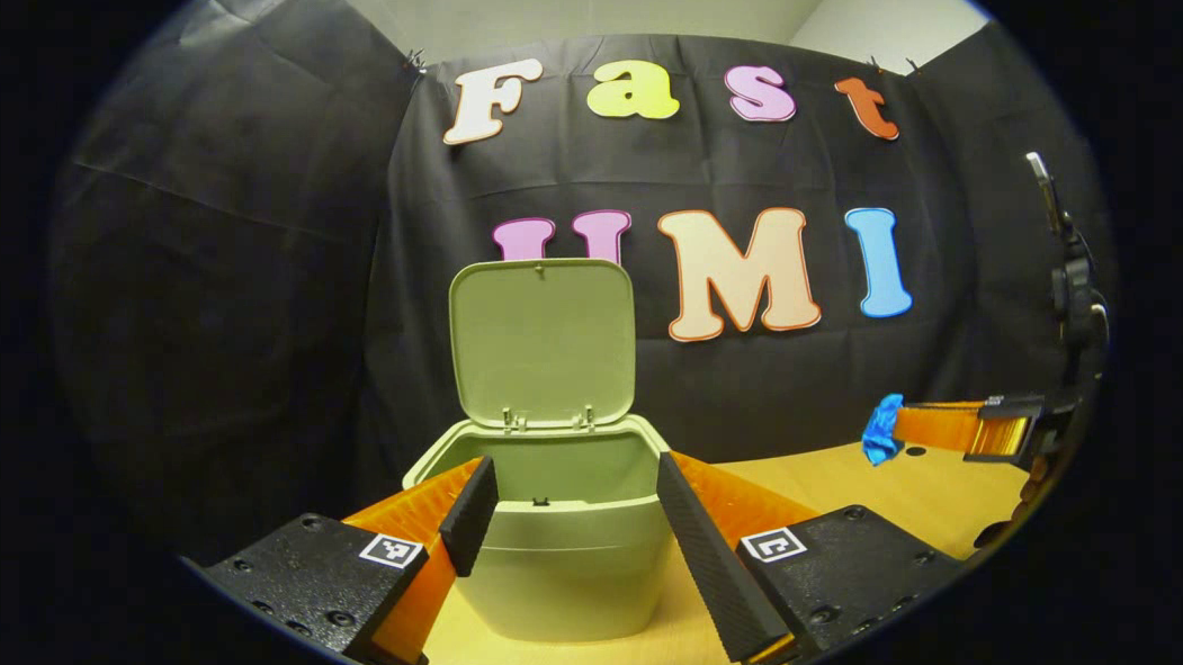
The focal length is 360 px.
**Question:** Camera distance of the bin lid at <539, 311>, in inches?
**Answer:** 14.2 in.

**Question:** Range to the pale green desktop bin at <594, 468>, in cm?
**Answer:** 36.0 cm.

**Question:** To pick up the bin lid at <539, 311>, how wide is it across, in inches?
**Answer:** 7.6 in.

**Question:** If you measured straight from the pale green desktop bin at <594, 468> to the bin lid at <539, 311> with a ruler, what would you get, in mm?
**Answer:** 211 mm.

